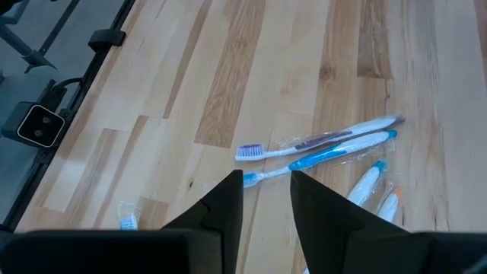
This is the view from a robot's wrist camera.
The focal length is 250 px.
Measured only along the gripper's pointing direction, how far away from the fingertips is the plastic-wrapped toothbrush at pixel <361, 192>?
=> Looks like 10.9 cm.
Need to align with the plastic-wrapped toothbrush at pixel <361, 192>: what's my horizontal and vertical correction?
=> 10.3 cm to the right and 7.8 cm down, roughly.
